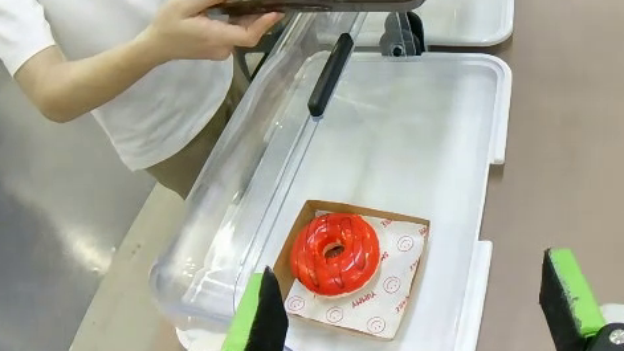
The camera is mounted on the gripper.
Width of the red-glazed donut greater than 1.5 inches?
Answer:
yes
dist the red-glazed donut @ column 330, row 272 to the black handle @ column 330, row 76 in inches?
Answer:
7.5
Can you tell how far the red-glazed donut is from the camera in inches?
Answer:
17.9
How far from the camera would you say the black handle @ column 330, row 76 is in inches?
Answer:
15.7
